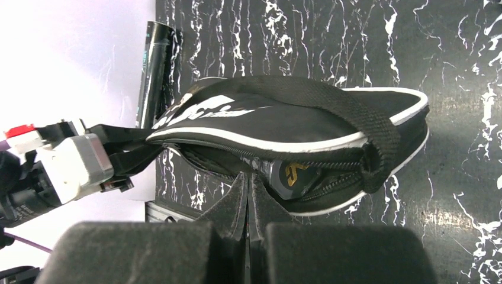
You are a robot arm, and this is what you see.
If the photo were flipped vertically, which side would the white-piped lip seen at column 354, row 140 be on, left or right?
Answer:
Right
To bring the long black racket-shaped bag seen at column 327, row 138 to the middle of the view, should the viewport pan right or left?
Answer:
Right
